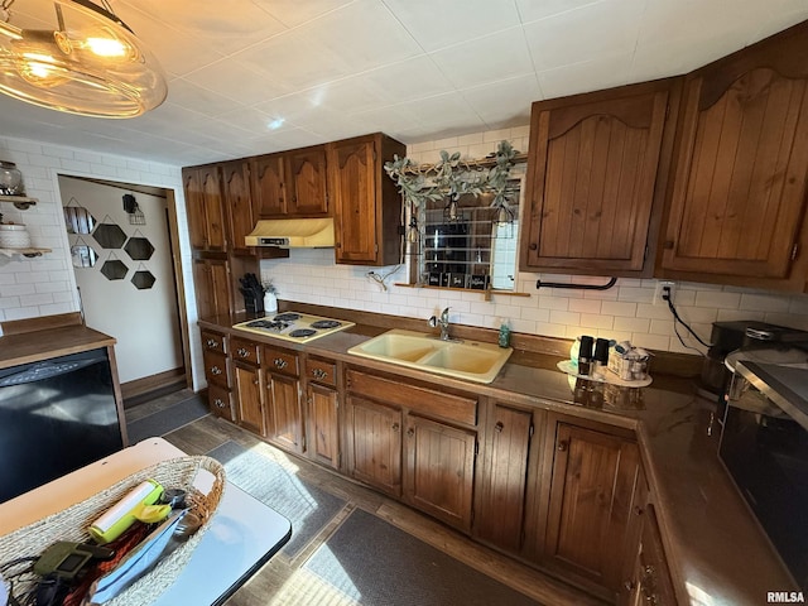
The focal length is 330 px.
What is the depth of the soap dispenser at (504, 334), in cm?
203.3
